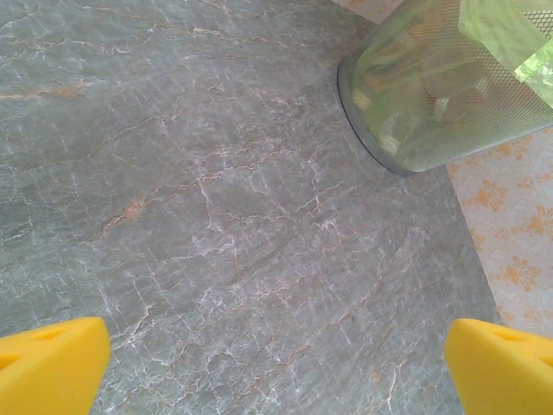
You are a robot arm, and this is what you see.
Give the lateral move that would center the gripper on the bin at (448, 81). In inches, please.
7.4 in right.
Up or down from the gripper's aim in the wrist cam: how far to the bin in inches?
1.4 in up.
